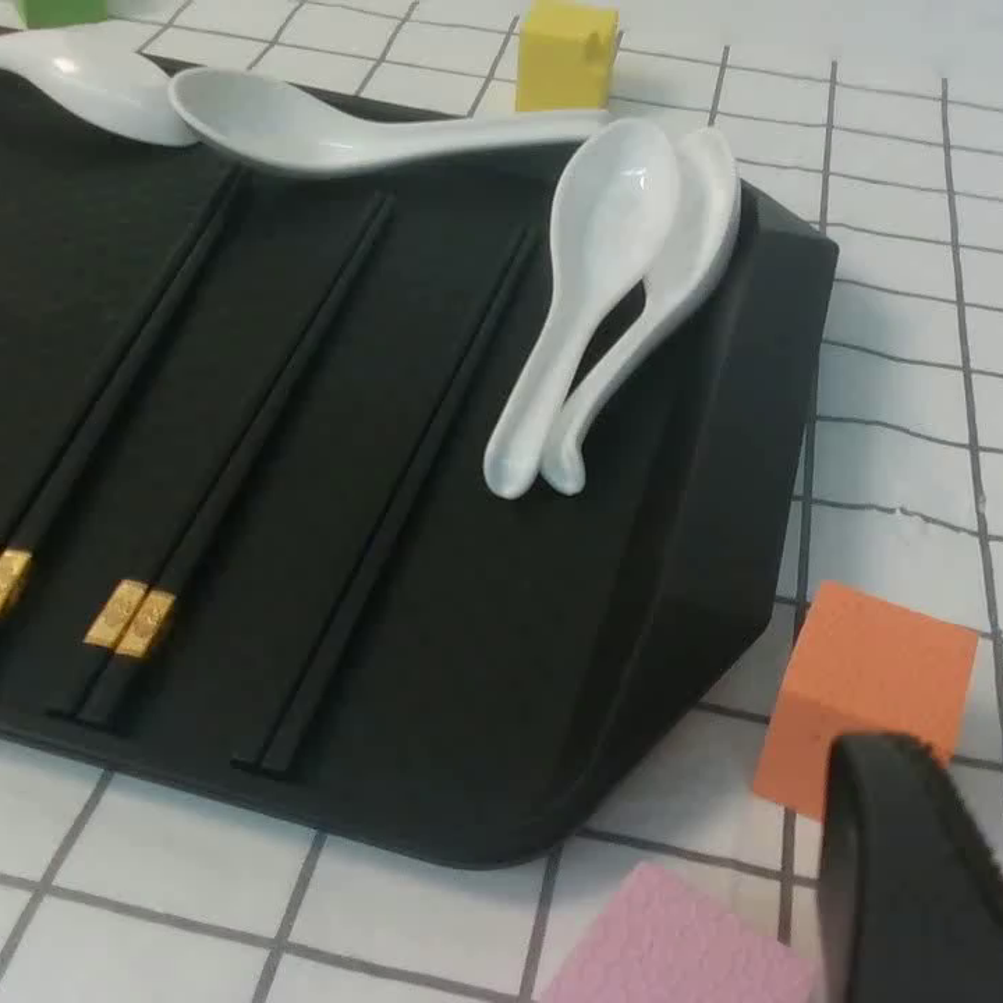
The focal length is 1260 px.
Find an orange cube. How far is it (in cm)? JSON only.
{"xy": [861, 691], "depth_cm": 23.2}
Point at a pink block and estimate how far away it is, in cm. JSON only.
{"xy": [681, 947], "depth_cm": 20.0}
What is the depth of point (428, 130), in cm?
40.9
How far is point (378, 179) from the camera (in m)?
0.411
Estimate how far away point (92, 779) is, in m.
0.238
